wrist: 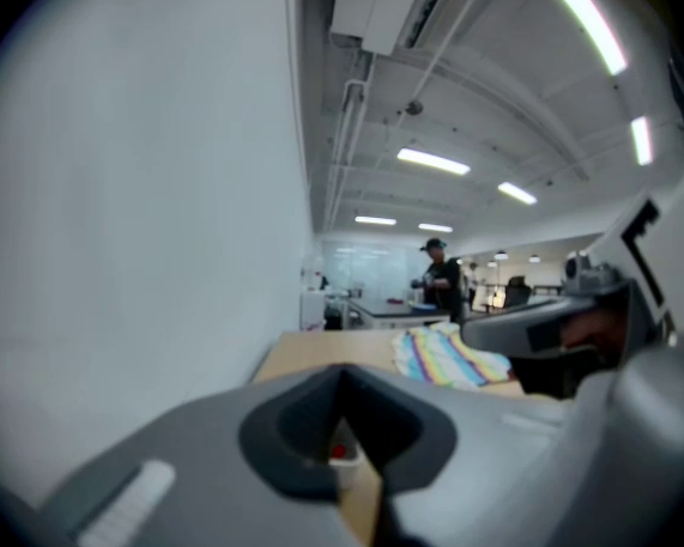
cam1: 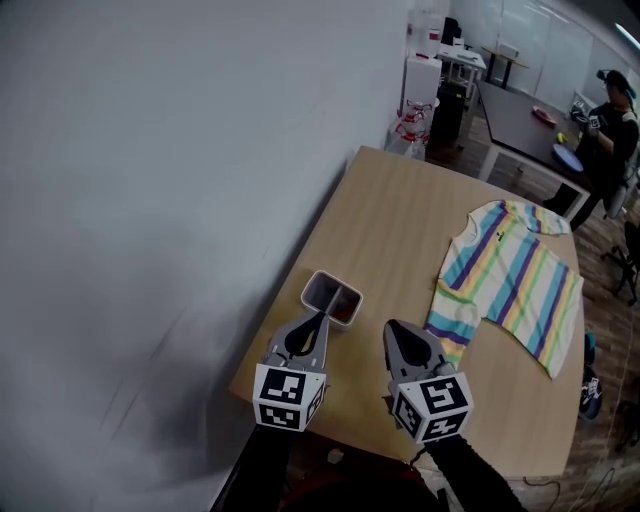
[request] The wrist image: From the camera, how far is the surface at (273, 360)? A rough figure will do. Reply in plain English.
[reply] Estimated at 0.5 m.
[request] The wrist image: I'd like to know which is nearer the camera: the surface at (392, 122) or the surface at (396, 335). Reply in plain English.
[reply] Should be the surface at (396, 335).
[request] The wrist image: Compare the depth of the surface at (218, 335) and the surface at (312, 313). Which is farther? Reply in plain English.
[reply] The farther one is the surface at (312, 313).
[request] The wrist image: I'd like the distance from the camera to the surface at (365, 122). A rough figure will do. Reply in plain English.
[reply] It's roughly 2.3 m from the lens.
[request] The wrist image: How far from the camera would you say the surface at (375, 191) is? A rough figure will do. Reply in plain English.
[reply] It's 4.5 m away.
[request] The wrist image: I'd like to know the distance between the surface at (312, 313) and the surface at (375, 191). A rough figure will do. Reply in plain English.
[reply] Approximately 3.8 m.
